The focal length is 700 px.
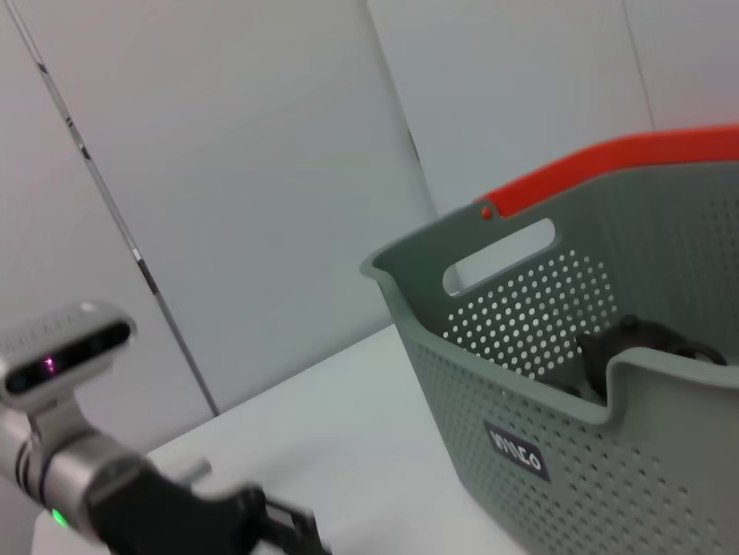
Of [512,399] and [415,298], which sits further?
[415,298]

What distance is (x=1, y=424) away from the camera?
46.4 cm

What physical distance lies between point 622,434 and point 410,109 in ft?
2.17

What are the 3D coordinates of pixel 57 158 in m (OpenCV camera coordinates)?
(-0.356, -0.135, 0.786)

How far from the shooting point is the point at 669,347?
550mm

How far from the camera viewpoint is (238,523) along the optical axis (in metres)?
0.43

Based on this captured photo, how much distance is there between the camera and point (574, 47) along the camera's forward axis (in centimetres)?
61.1

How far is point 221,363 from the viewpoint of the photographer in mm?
895

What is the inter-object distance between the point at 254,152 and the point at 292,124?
5.9 centimetres

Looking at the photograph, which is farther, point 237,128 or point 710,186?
point 237,128

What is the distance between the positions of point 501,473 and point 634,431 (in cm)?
16.5

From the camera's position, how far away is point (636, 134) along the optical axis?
1.849 ft

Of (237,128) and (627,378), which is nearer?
(627,378)

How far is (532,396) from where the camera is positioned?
1.087ft

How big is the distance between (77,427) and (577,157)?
1.421ft

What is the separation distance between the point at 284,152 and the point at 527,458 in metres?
0.58

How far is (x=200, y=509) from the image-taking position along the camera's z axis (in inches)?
17.09

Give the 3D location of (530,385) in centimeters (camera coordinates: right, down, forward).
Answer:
(7.4, 5.1, 33.9)

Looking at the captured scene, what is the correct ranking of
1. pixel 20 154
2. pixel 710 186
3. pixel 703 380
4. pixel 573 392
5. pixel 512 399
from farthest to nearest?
1. pixel 20 154
2. pixel 573 392
3. pixel 710 186
4. pixel 512 399
5. pixel 703 380

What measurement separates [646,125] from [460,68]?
24.6cm

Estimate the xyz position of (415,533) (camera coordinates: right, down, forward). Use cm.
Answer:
(2.9, 19.1, 53.2)

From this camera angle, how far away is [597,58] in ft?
1.95

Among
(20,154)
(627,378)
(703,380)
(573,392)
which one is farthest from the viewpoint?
(20,154)
